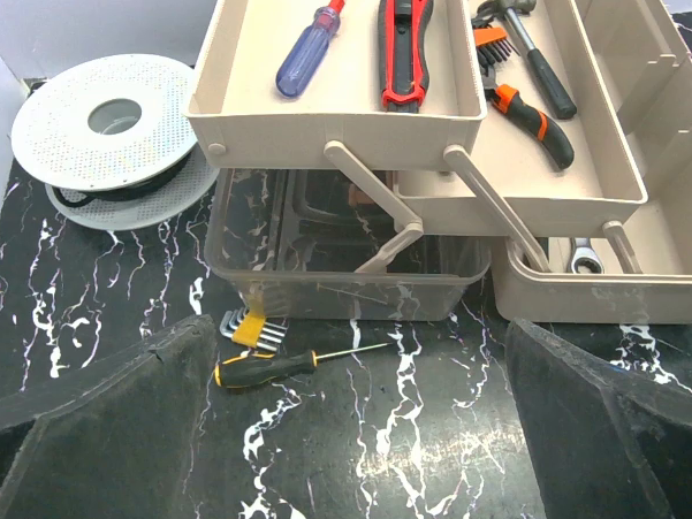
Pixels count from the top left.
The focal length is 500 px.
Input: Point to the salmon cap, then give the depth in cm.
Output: No salmon cap visible
Input: Which is the closer of the two, the red-and-black knife or the point at (671,247)?
Output: red-and-black knife
Input: At which pixel can you see a shiny wrench, and how far away, in cm?
Output: (580,256), 47.5 cm
Input: Where in the image do you see a blue-handled screwdriver, and how far from the camera (in cm)?
Output: (310,52), 34.7 cm
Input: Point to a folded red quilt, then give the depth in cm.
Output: Not in view
